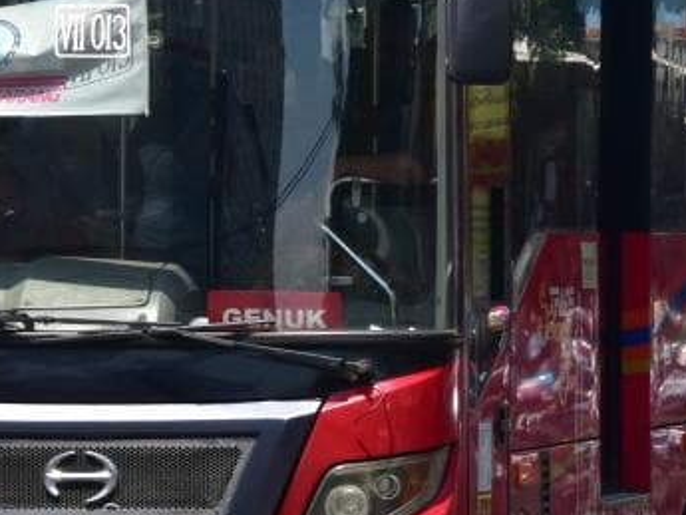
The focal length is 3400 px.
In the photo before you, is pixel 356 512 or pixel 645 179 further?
pixel 645 179

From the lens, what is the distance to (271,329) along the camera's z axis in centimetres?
983

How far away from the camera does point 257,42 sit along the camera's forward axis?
9.96m

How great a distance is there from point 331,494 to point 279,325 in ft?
1.69

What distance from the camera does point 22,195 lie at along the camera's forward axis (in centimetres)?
1005

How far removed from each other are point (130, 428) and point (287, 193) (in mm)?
822

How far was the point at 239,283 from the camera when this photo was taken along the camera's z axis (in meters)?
9.91

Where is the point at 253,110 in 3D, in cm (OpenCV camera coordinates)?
(-26, -43, 995)

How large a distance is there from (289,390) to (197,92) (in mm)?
934

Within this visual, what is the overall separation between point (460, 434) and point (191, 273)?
3.00 ft

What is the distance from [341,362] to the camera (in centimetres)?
973

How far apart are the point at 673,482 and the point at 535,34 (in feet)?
8.42

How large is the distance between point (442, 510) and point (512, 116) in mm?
1504

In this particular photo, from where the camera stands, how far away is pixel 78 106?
10009 millimetres

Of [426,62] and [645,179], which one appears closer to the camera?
[426,62]

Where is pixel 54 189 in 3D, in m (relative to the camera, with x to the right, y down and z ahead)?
(-0.85, -0.20, 10.03)

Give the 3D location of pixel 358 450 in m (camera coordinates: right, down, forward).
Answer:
(0.05, 0.55, 9.73)

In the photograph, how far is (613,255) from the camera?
12.8m

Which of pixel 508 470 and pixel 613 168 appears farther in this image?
pixel 613 168

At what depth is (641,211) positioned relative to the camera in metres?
12.8

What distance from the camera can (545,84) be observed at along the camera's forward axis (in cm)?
1135
